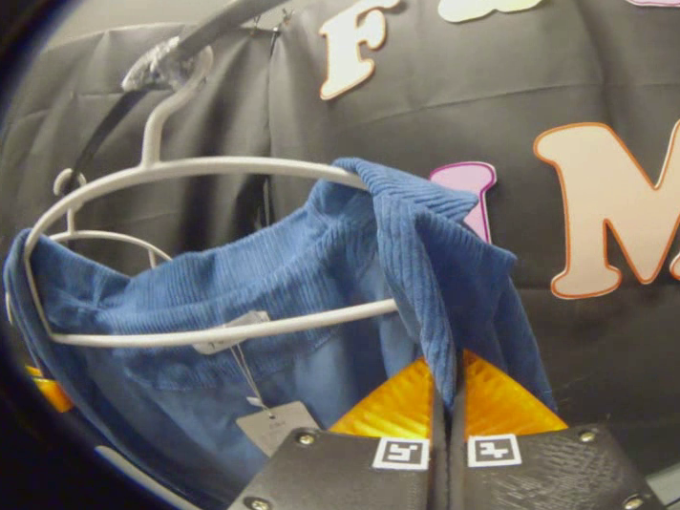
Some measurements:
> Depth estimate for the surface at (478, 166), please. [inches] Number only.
16.9
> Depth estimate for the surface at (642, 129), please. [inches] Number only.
9.3
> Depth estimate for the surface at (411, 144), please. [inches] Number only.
20.4
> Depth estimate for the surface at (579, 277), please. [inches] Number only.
13.8
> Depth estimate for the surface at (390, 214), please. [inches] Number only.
4.5
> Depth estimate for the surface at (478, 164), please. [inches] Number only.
16.9
